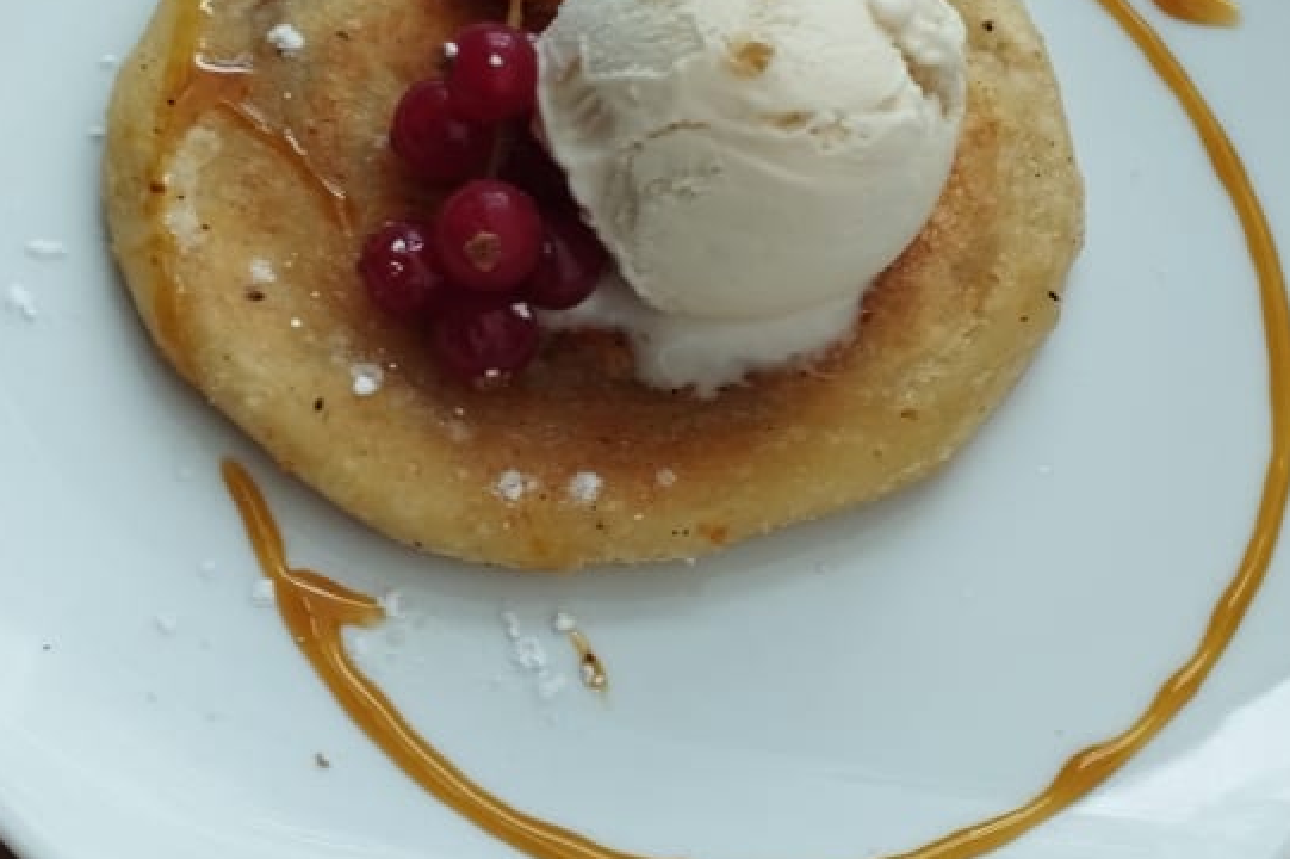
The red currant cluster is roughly 2.8 centimeters across.
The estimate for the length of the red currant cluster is 4.9 centimeters.
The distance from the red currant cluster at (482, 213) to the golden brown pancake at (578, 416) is 3.6 centimeters.
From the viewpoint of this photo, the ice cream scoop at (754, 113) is 39.0 centimeters away.
